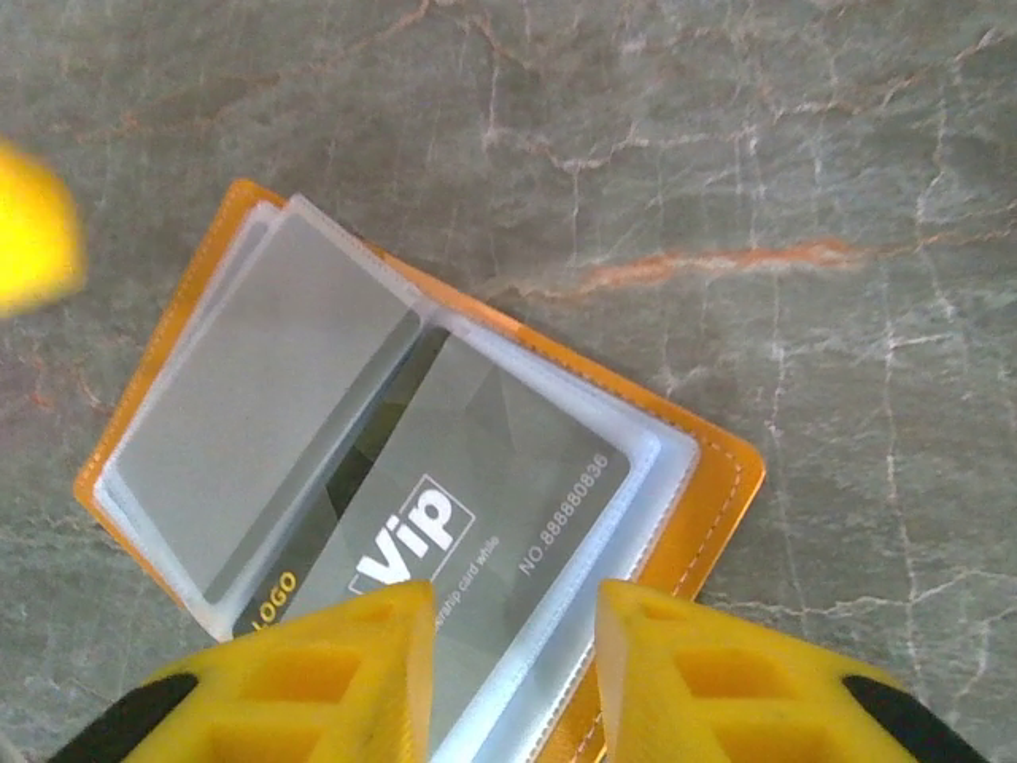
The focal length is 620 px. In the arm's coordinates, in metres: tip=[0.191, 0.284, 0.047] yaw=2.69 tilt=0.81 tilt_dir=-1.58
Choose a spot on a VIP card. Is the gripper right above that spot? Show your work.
VIP card: at (477, 461)
Going straight down, the gripper lands at: (573, 596)
Error right in the picture ≈ -0.019 m
Error up in the picture ≈ 0.026 m
Picture right, in the arm's axes = (cos(yaw), sin(yaw)) = (cos(2.69), sin(2.69)) = (-0.900, 0.436)
Picture up, in the arm's axes = (-sin(yaw), cos(yaw)) = (-0.436, -0.900)
Move = error right × picture right + error up × picture up = -0.019 × (-0.900, 0.436) + 0.026 × (-0.436, -0.900) = (0.006, -0.032) m
Target = tip + move = (0.191, 0.284) + (0.006, -0.032) = (0.197, 0.252) m
Distance to move = √(0.006² + (-0.032)²) = 0.033 m
Lined up (within 0.02 m)? 0.033 ≥ 0.02, so no
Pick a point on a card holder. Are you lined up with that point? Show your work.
Card holder: at (699, 501)
Going straight down, the gripper lands at: (573, 596)
Error right in the picture ≈ 0.024 m
Error up in the picture ≈ 0.017 m
Picture right, in the arm's axes = (cos(yaw), sin(yaw)) = (cos(2.69), sin(2.69)) = (-0.900, 0.436)
Picture up, in the arm's axes = (-sin(yaw), cos(yaw)) = (-0.436, -0.900)
Move = error right × picture right + error up × picture up = 0.024 × (-0.900, 0.436) + 0.017 × (-0.436, -0.900) = (-0.029, -0.005) m
Target = tip + move = (0.191, 0.284) + (-0.029, -0.005) = (0.162, 0.279) m
Distance to move = √((-0.029)² + (-0.005)²) = 0.029 m
Lined up (within 0.02 m)? 0.029 ≥ 0.02, so no
